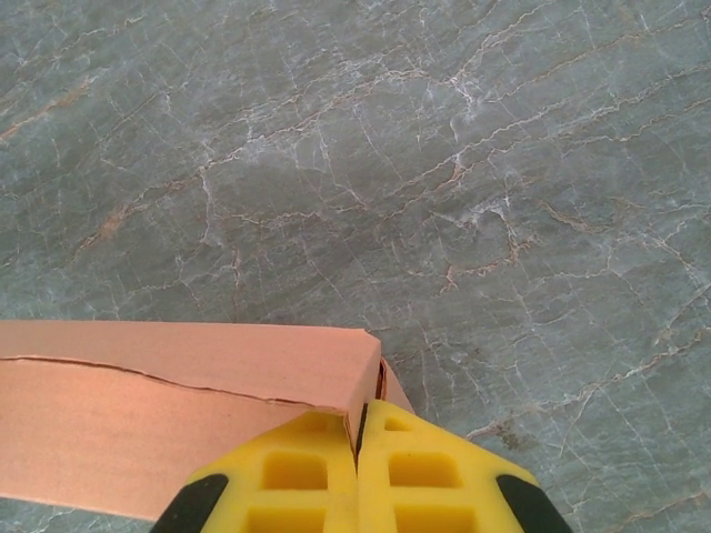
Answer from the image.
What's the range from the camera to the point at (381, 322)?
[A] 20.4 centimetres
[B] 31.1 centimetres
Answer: [A] 20.4 centimetres
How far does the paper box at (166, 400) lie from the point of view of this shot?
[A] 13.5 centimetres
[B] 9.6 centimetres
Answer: [B] 9.6 centimetres
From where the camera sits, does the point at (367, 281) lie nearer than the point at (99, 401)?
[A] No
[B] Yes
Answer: [A] No
